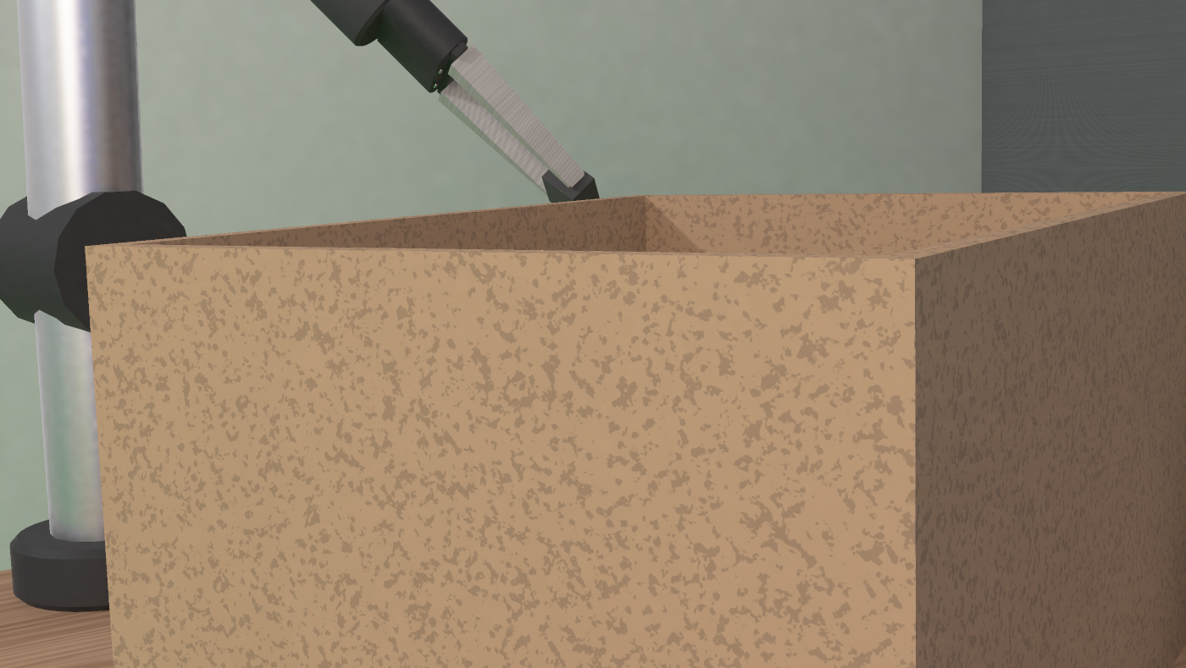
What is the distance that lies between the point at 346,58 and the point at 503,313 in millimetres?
3072

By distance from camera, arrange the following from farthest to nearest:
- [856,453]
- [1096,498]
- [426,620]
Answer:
[1096,498], [426,620], [856,453]

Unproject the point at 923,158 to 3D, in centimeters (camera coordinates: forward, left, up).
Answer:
(436.8, -92.9, 49.1)

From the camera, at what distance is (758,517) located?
0.42 m

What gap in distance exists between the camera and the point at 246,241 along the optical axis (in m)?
0.60

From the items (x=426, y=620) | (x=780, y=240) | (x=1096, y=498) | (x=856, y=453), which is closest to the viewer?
(x=856, y=453)

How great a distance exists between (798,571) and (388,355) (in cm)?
14.6

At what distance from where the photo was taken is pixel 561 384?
44.9cm

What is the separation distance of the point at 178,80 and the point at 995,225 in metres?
2.72

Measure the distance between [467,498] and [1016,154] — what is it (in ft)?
13.54

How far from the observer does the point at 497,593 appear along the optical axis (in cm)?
47.0

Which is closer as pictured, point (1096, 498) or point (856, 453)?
point (856, 453)

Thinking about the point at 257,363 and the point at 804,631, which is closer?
the point at 804,631

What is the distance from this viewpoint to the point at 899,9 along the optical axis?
14.005ft

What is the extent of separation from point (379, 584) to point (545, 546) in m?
0.07

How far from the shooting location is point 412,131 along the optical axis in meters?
3.52

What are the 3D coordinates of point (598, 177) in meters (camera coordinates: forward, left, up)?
(3.800, -0.013, 0.382)

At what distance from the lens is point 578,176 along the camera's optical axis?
3.658 ft

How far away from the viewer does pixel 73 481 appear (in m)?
0.87

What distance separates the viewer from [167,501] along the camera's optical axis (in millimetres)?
538

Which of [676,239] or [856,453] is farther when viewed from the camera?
[676,239]

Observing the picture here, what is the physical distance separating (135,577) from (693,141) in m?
3.46

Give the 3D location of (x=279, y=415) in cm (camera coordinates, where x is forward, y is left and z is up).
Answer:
(50.6, 10.2, -2.7)
